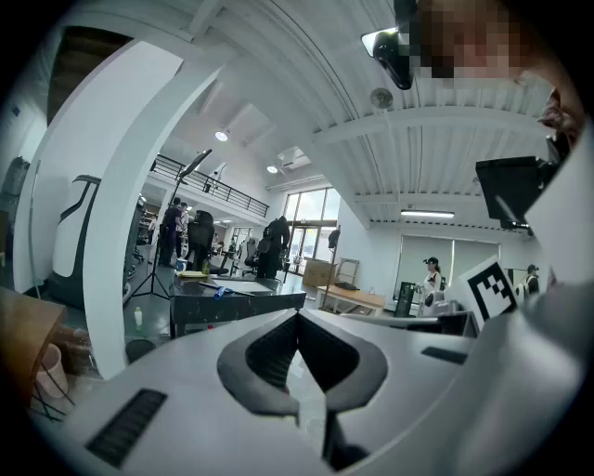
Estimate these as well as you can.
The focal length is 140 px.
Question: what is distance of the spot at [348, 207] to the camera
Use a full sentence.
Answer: The range from the camera to the spot at [348, 207] is 5.16 m.

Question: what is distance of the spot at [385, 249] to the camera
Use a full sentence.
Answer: The range from the camera to the spot at [385, 249] is 4.14 m.

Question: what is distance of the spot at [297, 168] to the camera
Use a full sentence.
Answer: The range from the camera to the spot at [297, 168] is 6.43 m.

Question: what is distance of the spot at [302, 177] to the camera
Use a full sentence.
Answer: The range from the camera to the spot at [302, 177] is 6.16 m.

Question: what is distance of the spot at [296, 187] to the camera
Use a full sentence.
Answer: The range from the camera to the spot at [296, 187] is 6.74 m.

